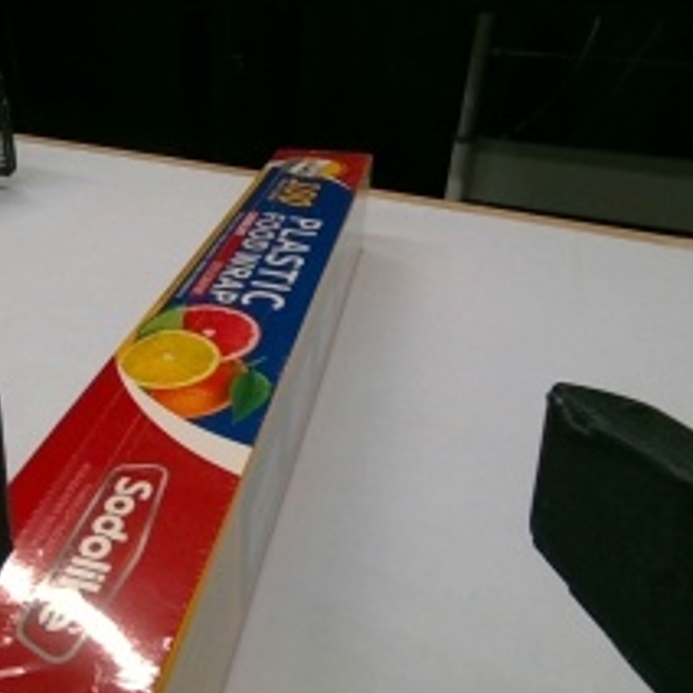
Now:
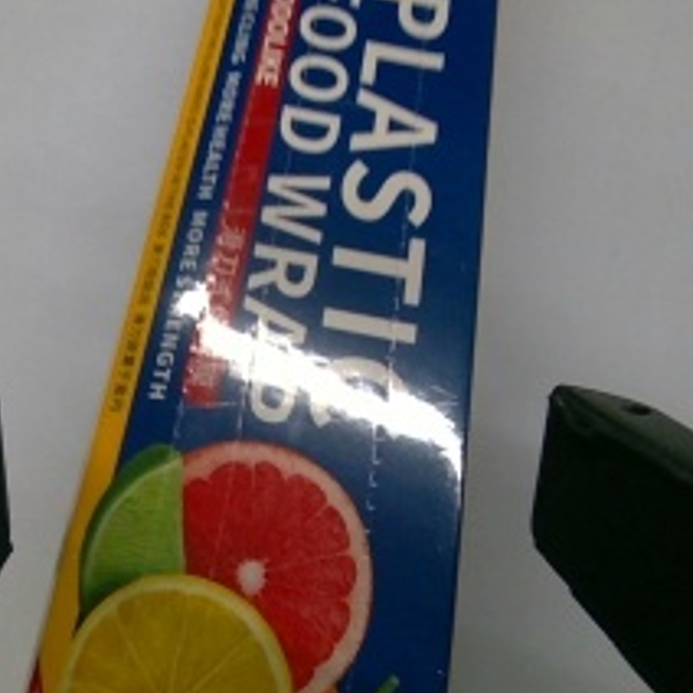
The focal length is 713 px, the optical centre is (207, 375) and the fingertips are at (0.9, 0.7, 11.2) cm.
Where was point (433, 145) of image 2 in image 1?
[308, 252]
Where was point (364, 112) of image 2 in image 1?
[279, 242]
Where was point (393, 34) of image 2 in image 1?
[296, 227]
